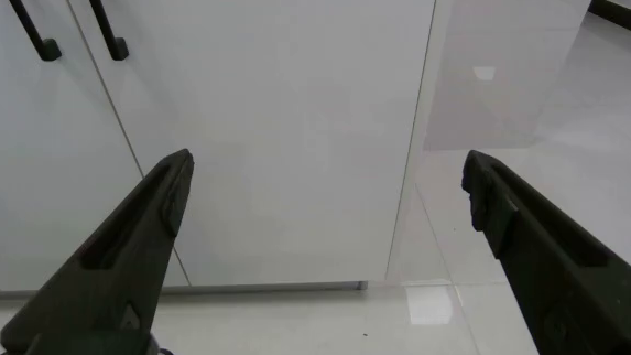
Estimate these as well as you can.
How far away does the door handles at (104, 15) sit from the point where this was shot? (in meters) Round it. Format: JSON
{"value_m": 0.35}
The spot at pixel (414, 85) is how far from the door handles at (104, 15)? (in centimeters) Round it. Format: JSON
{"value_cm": 35}
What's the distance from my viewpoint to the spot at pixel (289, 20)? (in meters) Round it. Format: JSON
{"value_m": 0.38}
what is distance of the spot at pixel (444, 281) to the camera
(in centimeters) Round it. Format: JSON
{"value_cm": 81}
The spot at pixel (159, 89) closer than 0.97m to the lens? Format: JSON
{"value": true}
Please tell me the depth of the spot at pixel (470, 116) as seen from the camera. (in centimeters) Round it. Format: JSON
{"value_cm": 114}
